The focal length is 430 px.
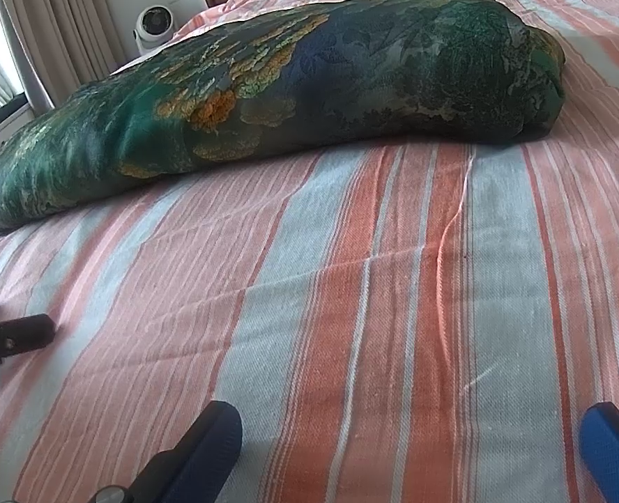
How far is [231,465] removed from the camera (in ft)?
0.32

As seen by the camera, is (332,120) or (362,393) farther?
(332,120)

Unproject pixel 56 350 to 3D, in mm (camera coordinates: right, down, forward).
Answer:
(-126, 44, 178)

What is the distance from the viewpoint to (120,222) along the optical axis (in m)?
0.25

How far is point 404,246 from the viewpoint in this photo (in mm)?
146

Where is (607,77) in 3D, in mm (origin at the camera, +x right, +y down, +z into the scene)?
(193, -125, 220)

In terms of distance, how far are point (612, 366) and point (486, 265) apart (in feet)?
0.17

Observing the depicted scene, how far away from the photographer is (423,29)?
176mm

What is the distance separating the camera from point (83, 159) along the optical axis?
269mm

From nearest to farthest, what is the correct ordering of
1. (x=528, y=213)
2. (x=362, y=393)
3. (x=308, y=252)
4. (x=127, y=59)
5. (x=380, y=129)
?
(x=362, y=393) < (x=528, y=213) < (x=308, y=252) < (x=380, y=129) < (x=127, y=59)

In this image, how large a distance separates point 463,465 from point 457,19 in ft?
0.61

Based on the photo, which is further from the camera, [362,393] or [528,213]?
[528,213]

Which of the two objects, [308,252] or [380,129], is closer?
[308,252]

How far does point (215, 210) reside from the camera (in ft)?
0.70

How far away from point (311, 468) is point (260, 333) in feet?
0.17

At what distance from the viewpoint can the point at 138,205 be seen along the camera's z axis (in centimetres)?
26.0

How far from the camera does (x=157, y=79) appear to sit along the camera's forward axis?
0.25 m

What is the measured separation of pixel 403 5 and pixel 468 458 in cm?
20.5

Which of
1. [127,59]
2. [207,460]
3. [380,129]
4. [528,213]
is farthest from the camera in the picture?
[127,59]

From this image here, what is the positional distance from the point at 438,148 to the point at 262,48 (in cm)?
10.8

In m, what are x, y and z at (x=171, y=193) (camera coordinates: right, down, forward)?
(-0.086, -0.036, 0.252)

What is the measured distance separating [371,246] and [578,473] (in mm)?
102

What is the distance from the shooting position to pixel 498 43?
16.7 cm
